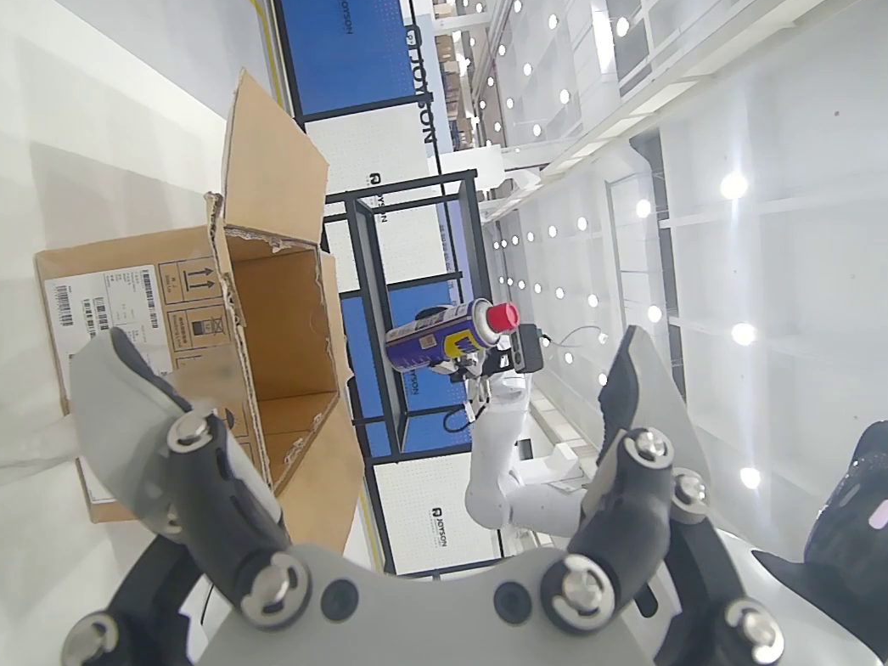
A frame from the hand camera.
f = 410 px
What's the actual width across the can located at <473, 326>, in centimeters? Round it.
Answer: ~6 cm
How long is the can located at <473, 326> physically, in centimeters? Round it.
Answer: ~19 cm
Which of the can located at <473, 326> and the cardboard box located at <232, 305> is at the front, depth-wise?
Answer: the cardboard box
